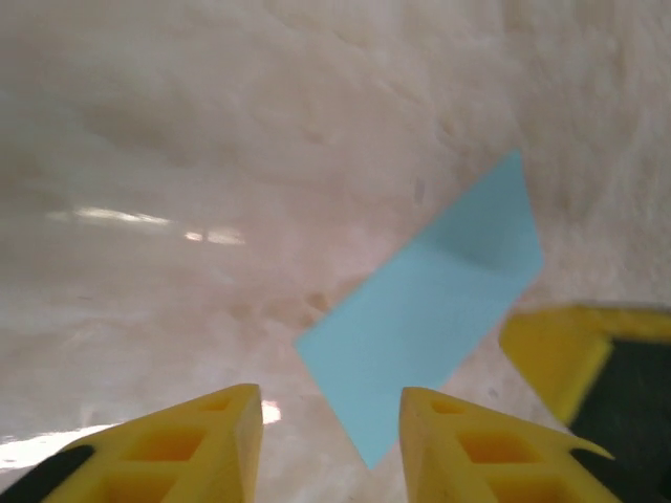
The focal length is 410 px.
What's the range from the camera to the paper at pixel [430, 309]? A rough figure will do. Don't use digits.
two hundred thirty-four millimetres
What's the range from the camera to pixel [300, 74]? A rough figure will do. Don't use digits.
one hundred sixty-one millimetres
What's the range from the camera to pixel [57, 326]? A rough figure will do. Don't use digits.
one hundred twenty-six millimetres
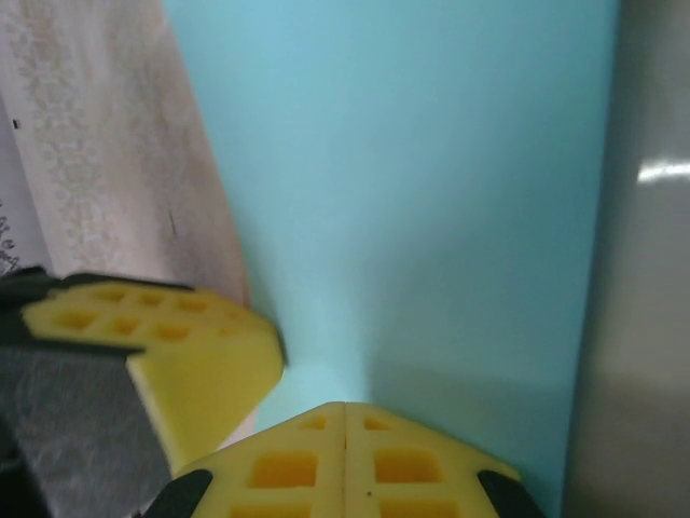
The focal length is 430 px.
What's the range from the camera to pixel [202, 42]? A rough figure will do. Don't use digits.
one hundred fifteen millimetres
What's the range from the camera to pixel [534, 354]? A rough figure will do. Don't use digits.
sixty-one millimetres
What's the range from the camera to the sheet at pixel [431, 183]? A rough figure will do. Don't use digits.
sixty-seven millimetres
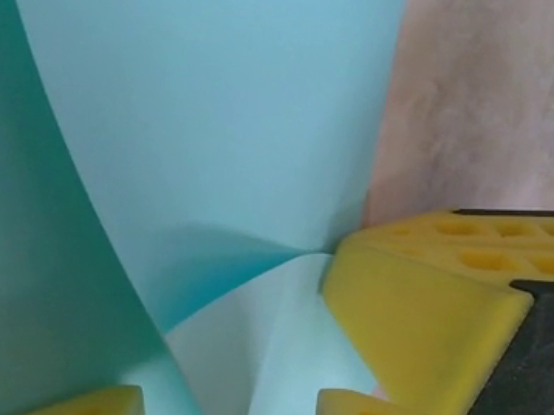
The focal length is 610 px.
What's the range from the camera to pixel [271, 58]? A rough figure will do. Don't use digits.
one hundred three millimetres
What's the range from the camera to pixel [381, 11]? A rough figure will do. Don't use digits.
one hundred twenty-seven millimetres
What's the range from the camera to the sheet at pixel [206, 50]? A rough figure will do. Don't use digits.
ninety millimetres
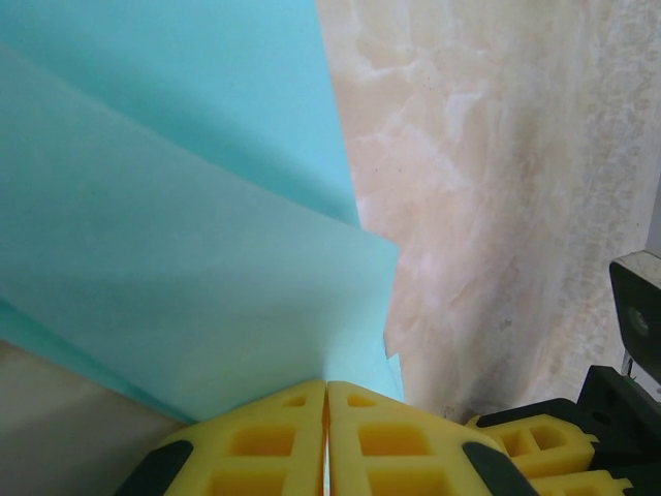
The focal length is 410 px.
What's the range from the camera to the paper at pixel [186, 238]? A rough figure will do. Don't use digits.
sixty-three millimetres
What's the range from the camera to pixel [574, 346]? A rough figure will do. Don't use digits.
two hundred ninety-eight millimetres
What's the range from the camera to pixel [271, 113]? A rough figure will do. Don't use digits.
seventy-one millimetres
